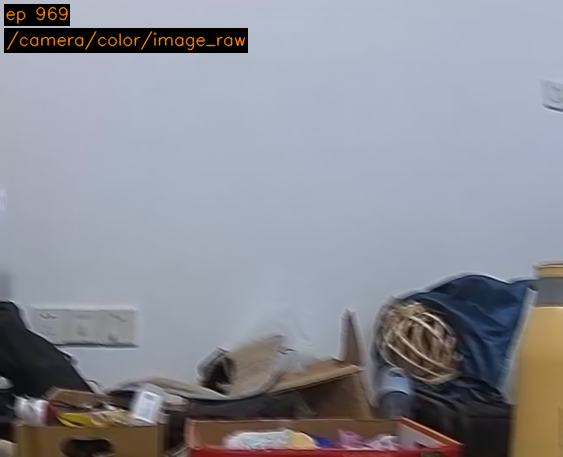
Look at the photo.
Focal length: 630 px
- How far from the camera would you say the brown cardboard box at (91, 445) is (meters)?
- 0.82 meters
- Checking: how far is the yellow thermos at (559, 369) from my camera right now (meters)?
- 0.83 meters
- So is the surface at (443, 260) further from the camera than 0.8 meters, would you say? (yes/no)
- yes
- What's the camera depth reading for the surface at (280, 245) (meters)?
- 1.53 meters
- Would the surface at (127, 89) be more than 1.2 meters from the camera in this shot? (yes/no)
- yes
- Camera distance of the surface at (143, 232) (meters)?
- 1.48 meters
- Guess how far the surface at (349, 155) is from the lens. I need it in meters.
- 1.59 meters
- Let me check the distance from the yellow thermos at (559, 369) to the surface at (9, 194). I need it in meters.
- 1.26 meters
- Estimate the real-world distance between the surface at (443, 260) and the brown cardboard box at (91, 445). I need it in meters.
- 1.05 meters
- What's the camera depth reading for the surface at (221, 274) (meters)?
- 1.49 meters
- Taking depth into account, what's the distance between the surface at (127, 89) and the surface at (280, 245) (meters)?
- 0.54 meters
